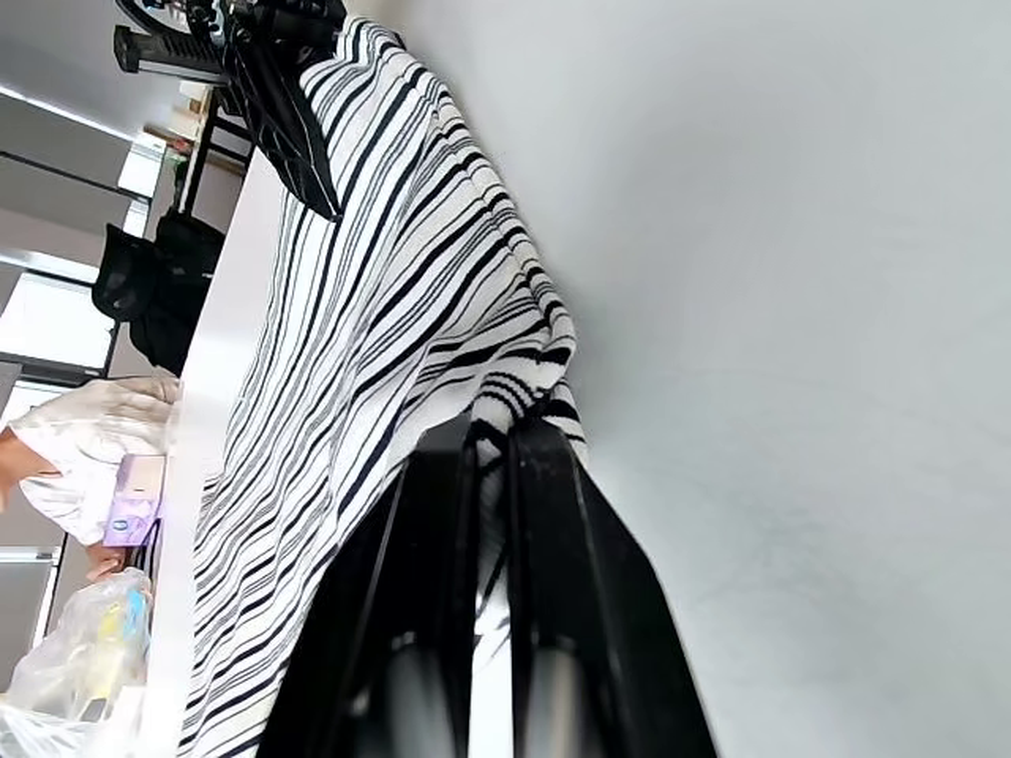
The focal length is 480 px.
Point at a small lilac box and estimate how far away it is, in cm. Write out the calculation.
Pixel: (142, 472)
Opposite edges: (126, 545), (146, 457)
Size in the image = sqrt((146 - 126)**2 + (545 - 457)**2) = 90 px
Real size ~ 14.9 cm
Distance = focal length * real size / size in the image = 480 * 14.9 / 90 = 79.5 cm
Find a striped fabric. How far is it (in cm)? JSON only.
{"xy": [416, 311], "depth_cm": 16.9}
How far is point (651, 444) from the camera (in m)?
0.102
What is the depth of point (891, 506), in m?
0.070
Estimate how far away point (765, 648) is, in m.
0.078
